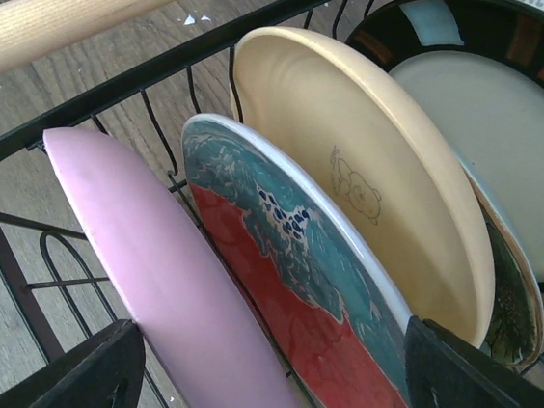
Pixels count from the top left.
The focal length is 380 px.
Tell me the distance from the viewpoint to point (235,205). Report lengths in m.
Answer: About 0.248 metres
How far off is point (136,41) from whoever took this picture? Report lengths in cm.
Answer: About 34.0 centimetres
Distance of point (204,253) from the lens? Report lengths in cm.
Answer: About 11.4 centimetres
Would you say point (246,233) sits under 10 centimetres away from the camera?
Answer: No
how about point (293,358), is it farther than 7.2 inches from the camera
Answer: Yes
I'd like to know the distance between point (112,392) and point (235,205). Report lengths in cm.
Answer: About 17.5 centimetres
